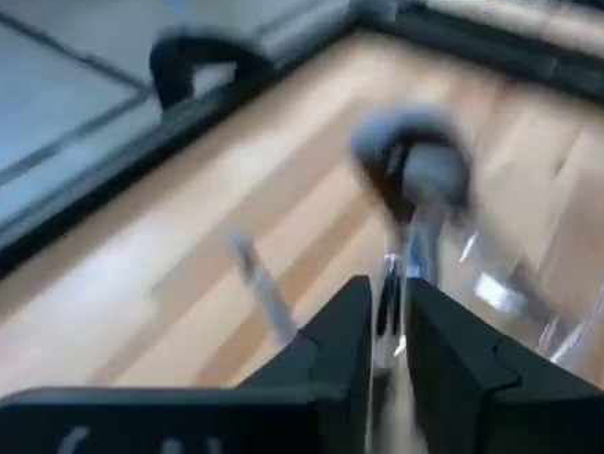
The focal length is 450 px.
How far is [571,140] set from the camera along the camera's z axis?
31.9 centimetres

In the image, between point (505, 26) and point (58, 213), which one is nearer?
point (58, 213)

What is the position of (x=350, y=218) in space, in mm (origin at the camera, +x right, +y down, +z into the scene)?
(31, -6, 279)

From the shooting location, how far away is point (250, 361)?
0.220 meters

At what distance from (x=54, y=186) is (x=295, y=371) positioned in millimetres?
273

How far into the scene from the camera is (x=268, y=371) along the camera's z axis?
63 millimetres

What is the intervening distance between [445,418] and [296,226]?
0.681 ft

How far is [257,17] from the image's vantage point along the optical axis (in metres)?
2.272

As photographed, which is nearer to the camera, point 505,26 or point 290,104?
point 290,104

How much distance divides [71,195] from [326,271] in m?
0.159

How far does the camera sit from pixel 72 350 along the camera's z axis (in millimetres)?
230

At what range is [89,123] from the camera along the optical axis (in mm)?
1709

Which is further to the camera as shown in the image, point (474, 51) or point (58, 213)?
point (474, 51)

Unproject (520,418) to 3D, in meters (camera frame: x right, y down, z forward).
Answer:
(0.025, 0.022, 0.049)

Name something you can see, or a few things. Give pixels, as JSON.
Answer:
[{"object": "thin shaft", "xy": [391, 295]}]

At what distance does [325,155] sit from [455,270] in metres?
0.126

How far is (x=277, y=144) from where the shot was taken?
1.084 ft

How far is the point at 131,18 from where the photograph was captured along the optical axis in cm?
228.2
